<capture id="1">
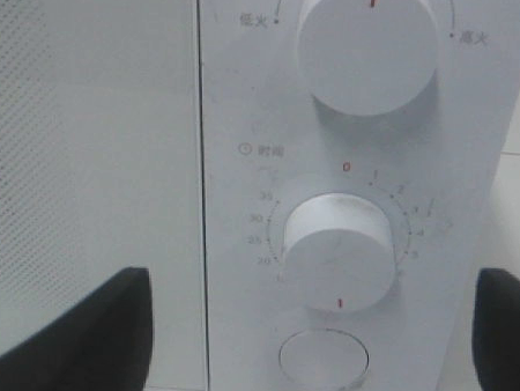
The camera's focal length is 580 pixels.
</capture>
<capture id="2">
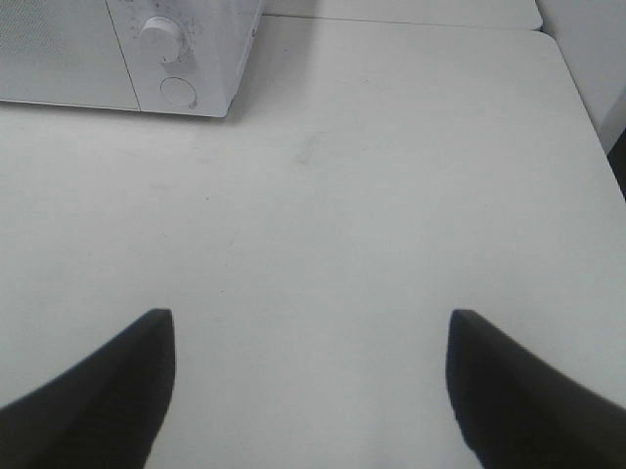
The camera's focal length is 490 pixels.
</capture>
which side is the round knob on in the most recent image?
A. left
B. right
A
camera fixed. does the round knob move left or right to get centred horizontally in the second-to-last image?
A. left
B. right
A
